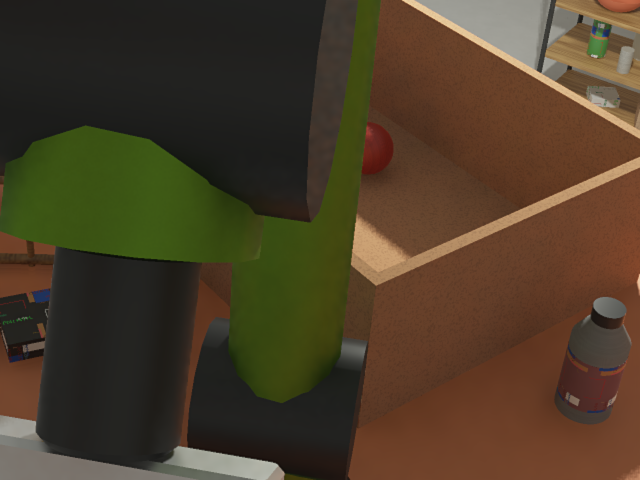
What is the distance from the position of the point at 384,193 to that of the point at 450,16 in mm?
2588

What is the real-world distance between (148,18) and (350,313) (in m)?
0.73

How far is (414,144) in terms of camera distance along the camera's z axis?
4.925 ft

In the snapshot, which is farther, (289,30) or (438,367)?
(438,367)

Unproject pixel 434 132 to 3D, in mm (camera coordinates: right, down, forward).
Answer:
(143, -134, 1483)

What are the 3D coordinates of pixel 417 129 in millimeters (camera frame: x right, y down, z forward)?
(124, -140, 1508)

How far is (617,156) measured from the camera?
1.25 meters

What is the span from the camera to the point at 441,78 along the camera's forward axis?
143.9 centimetres

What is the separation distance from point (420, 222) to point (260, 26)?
1.05 metres

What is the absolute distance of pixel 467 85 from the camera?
140.6 cm

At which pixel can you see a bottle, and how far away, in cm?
[594,364], 108.0 cm

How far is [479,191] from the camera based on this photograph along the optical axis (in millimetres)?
1425

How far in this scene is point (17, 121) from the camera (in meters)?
0.35

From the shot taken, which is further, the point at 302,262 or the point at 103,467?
the point at 302,262

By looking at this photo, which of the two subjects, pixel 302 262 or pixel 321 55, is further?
pixel 302 262

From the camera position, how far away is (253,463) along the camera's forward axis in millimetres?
391

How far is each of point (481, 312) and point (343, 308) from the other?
318 millimetres

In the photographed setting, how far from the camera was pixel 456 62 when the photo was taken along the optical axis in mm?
1408
